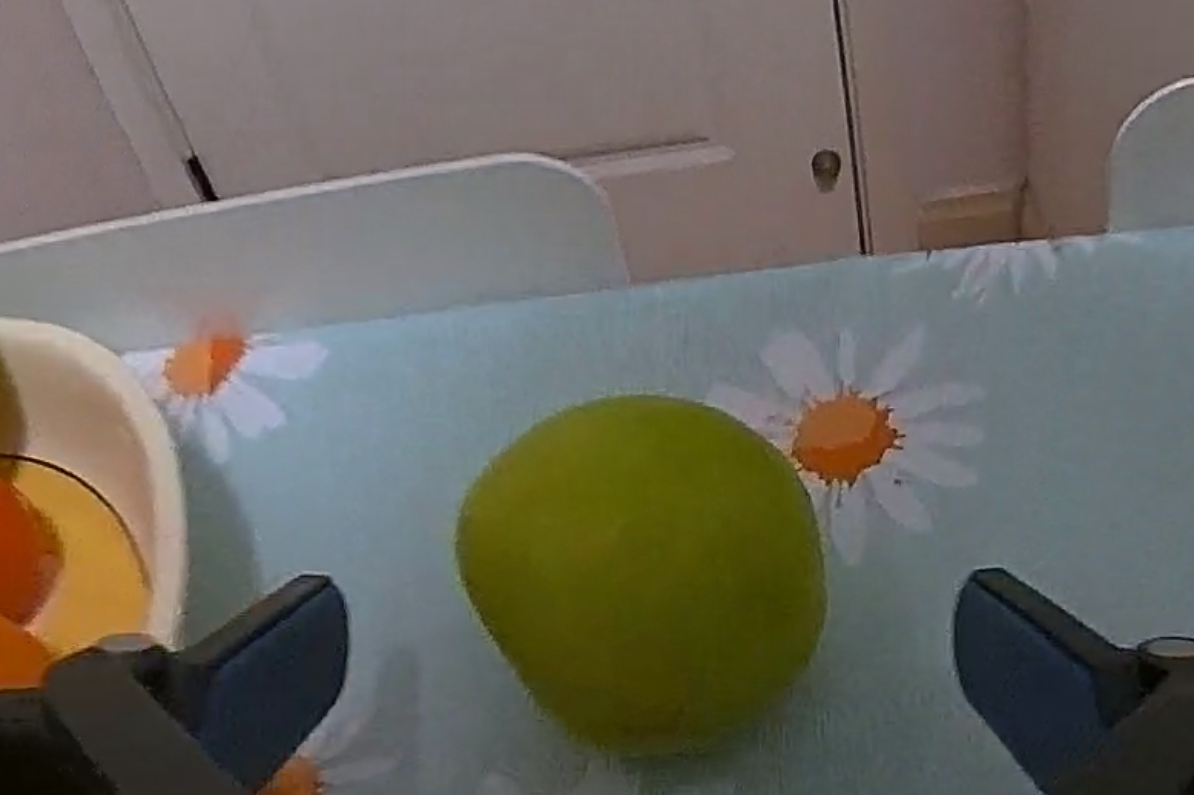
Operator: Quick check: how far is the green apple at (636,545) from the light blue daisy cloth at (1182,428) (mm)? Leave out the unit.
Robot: 112
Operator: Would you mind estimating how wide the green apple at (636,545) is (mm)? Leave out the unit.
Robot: 46
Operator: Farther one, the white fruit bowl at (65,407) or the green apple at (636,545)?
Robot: white fruit bowl
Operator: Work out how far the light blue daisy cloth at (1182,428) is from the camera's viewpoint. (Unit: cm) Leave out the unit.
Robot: 19.3
